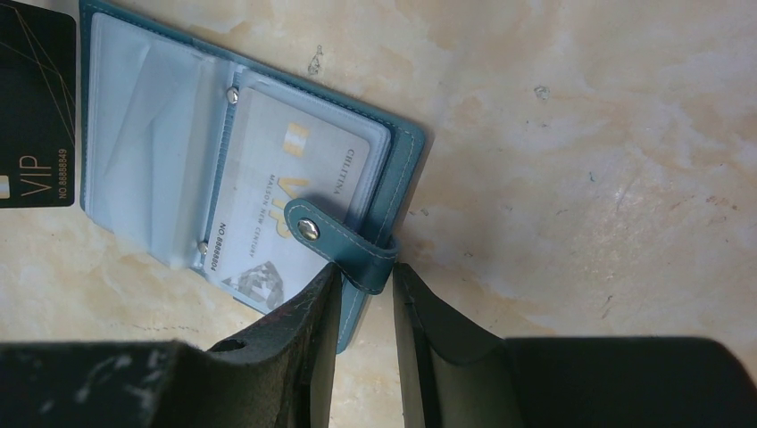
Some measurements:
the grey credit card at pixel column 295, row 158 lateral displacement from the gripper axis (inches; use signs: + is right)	-1
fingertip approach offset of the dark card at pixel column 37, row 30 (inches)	3
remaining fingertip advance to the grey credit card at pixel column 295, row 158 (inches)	1
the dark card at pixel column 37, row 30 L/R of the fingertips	left
